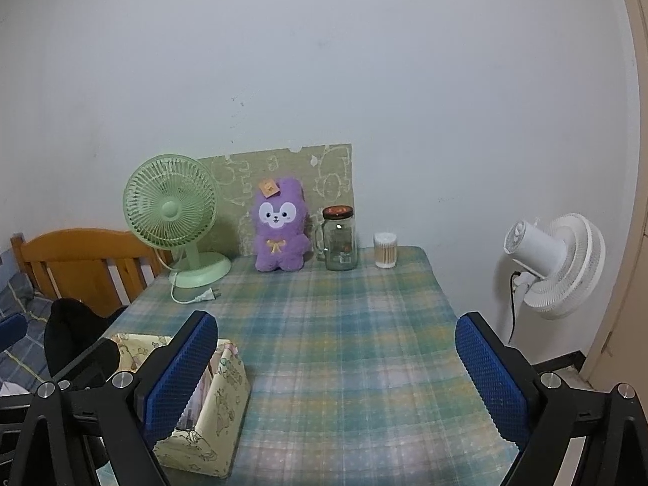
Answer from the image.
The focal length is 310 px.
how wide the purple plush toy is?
around 4.6 inches
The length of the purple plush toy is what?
around 8.6 inches
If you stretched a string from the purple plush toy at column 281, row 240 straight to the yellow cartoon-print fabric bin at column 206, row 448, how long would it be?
around 20.7 inches
